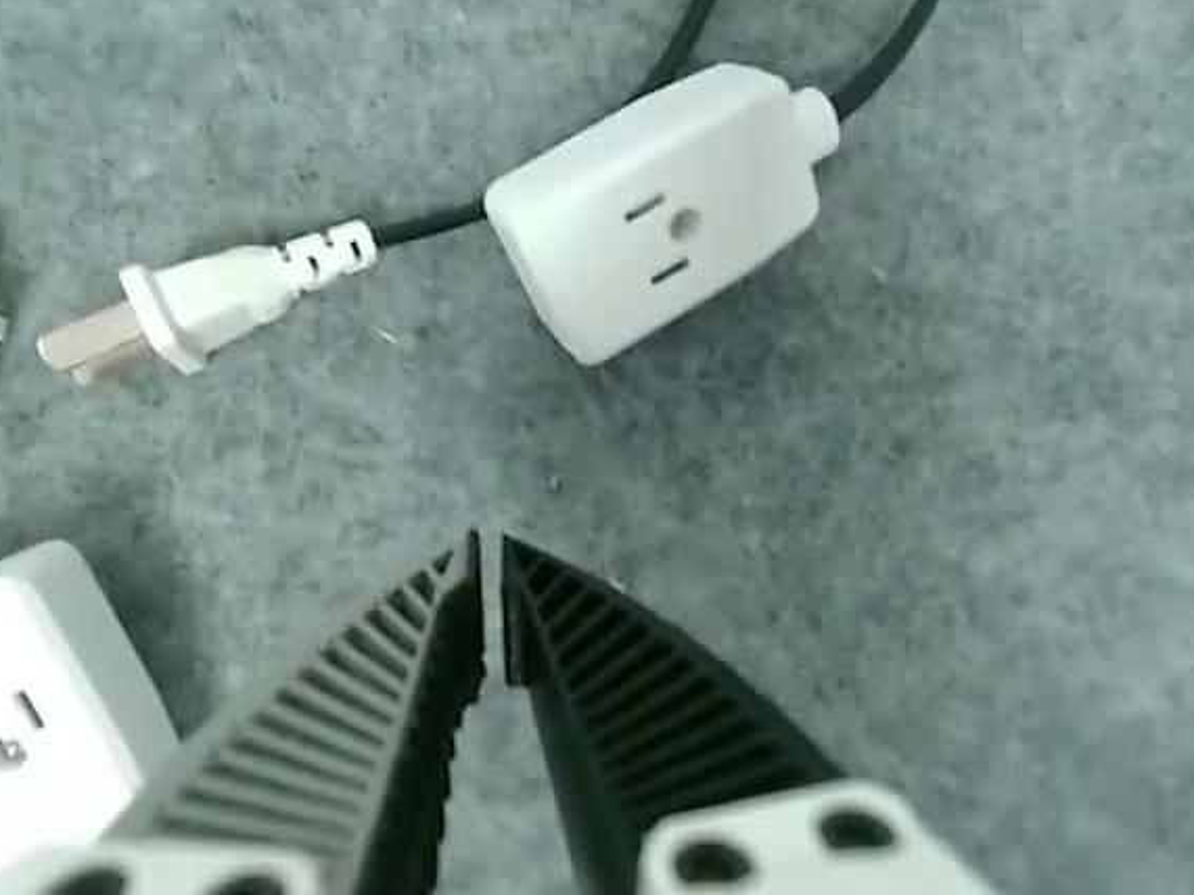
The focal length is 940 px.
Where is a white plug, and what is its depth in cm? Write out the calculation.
Location: (663, 203)
Edges: (524, 285), (833, 109)
Span in the image = √((833 − 524)² + (285 − 109)²) = 356 px
Real span ≈ 5.8 cm
Depth = focal length × real span ÷ span in the image = 940 × 5.8 ÷ 356 = 15.3 cm
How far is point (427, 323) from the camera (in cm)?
16.6
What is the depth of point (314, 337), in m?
0.164
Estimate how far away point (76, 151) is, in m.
0.162
